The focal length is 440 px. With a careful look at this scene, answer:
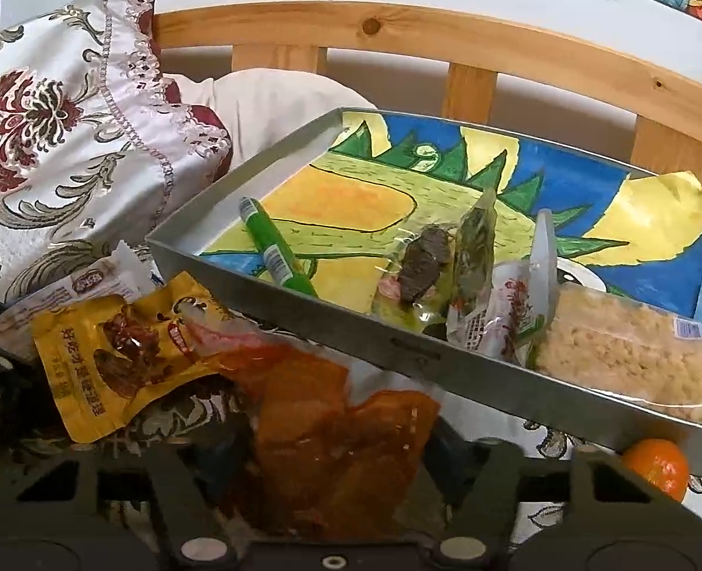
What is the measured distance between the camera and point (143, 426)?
0.161 metres

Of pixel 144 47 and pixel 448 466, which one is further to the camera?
pixel 144 47

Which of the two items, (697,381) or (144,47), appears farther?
(144,47)

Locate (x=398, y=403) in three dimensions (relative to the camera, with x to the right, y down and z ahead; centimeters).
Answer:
(1.3, 3.3, 11.9)

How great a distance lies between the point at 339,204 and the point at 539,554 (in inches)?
11.85

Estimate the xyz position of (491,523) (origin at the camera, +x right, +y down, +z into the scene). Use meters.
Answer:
(0.023, 0.037, 0.060)

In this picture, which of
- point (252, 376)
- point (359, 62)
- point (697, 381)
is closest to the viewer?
point (252, 376)

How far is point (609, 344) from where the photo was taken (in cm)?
18.5

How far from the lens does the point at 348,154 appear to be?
0.397m

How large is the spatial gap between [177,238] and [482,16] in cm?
33.9

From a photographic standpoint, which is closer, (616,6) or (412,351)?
(412,351)

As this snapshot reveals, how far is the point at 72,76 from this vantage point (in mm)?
354

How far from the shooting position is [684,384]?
0.159 m

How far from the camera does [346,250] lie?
28.4cm

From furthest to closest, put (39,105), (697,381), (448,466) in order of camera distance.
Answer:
(39,105)
(697,381)
(448,466)

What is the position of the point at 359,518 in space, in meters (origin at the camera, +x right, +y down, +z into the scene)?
(0.003, 0.063, 0.108)

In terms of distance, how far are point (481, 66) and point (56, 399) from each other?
41.6cm

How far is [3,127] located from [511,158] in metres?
0.463

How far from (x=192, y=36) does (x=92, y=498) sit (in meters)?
0.578

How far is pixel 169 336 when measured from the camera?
182 millimetres

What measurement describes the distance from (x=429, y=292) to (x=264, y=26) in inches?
15.35

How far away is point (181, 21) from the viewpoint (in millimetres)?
478

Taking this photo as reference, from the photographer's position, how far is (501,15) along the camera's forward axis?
393 mm
